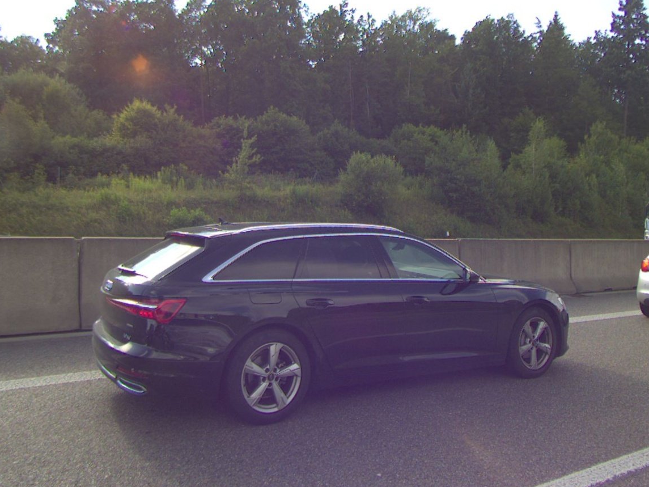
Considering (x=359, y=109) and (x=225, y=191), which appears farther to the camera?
(x=359, y=109)

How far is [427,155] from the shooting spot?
44261 millimetres

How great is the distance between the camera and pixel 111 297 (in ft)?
14.1

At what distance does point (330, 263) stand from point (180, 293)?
1264mm

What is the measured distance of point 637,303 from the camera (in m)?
9.67

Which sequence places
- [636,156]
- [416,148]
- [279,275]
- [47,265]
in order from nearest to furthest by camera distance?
[279,275] → [47,265] → [416,148] → [636,156]

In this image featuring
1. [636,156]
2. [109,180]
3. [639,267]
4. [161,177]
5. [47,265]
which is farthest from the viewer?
[636,156]

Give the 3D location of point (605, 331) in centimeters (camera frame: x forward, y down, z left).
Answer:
(798, 117, -386)

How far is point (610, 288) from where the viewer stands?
1324 cm

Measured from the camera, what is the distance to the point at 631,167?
63.2m

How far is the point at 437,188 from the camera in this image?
4365 centimetres

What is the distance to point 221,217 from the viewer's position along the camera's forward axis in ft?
103

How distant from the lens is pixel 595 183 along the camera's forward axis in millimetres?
54108

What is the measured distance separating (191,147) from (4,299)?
3384 centimetres

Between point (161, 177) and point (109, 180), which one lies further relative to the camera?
point (161, 177)

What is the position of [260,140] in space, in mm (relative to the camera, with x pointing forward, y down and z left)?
(43875, -7883, 5116)

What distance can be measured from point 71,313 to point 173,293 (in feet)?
13.2

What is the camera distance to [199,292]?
12.7ft

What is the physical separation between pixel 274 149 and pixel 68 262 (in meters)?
37.4

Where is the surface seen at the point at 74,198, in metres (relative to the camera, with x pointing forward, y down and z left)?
(28.11, -2.21, 12.93)

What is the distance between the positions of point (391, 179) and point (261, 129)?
462 inches

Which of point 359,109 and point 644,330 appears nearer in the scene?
point 644,330

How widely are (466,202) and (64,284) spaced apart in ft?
126
